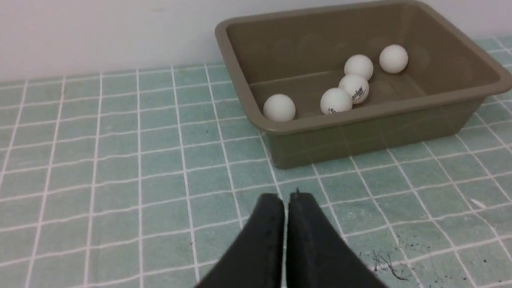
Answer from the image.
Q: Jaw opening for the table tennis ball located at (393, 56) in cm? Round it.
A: Around 4 cm.
